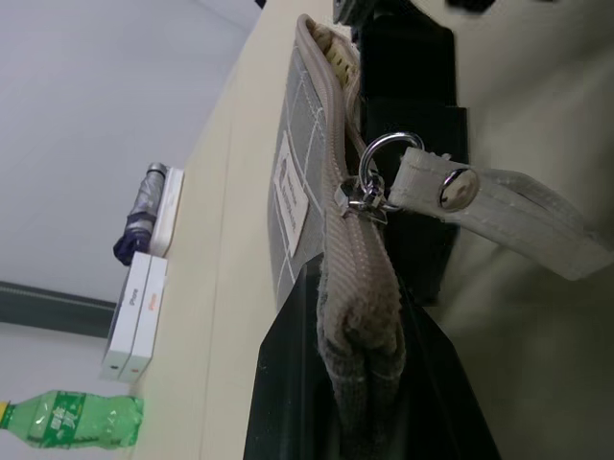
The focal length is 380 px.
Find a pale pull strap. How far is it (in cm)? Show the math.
Position in the image: (514, 211)
Edge pixels: (495, 240), (523, 174)
Apparent size = sqrt((523 - 495)^2 + (240 - 174)^2) = 72 px
True size: about 1.2 cm
Distance from the camera = focal length * true size / apparent size = 380 * 1.2 / 72 = 6.3 cm
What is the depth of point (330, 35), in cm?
14.0
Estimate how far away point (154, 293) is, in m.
0.529
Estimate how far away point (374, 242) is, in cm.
6.6
